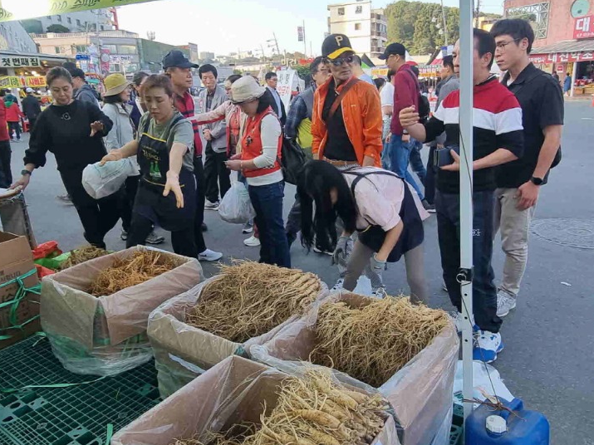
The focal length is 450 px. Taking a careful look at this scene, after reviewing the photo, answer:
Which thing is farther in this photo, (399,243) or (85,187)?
(85,187)

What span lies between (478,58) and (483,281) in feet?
4.34

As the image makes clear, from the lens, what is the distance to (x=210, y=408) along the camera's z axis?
1716 mm

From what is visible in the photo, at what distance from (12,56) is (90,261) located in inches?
751

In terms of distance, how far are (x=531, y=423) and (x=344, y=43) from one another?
117 inches

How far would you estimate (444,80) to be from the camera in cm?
571

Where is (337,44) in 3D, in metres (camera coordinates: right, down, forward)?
(0.33, -1.44, 3.57)

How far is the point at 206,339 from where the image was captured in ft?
6.43

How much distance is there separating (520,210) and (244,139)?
2.23 meters

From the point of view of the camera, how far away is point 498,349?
292 cm

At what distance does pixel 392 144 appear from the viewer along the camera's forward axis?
577cm

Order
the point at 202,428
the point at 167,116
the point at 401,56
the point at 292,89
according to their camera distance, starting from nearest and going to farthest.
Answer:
the point at 202,428 < the point at 167,116 < the point at 401,56 < the point at 292,89

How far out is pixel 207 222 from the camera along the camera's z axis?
6.18 meters

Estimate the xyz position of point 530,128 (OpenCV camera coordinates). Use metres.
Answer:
(1.60, -0.65, 3.02)

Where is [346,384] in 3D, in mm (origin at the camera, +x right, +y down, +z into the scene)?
(180, 593, 1644)

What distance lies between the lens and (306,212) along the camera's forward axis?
257 cm

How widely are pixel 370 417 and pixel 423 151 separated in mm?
9873

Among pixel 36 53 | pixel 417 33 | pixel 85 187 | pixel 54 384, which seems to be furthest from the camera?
pixel 417 33

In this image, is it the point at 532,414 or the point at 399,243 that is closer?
the point at 532,414

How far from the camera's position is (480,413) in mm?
1909

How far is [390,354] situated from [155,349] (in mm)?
1111

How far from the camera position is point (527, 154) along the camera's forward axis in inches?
121

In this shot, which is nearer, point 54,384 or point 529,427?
point 529,427
